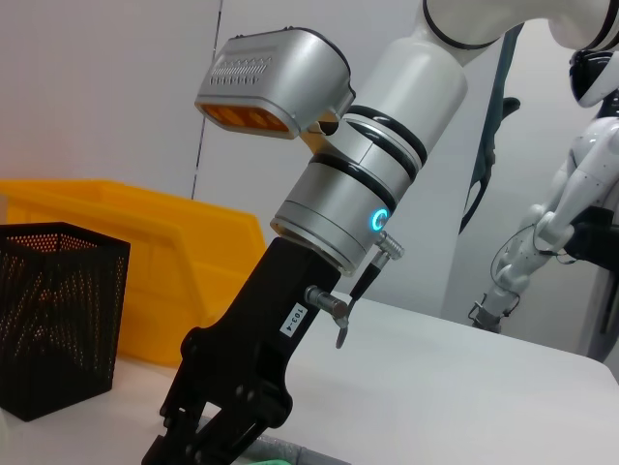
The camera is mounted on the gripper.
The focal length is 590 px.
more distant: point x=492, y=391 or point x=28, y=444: point x=492, y=391
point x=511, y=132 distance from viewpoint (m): 2.35
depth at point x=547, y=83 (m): 2.29
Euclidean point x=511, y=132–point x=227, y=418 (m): 2.28
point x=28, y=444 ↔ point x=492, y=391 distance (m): 0.41
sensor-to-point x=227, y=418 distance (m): 0.31
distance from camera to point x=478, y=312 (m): 2.04
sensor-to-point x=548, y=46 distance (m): 2.28
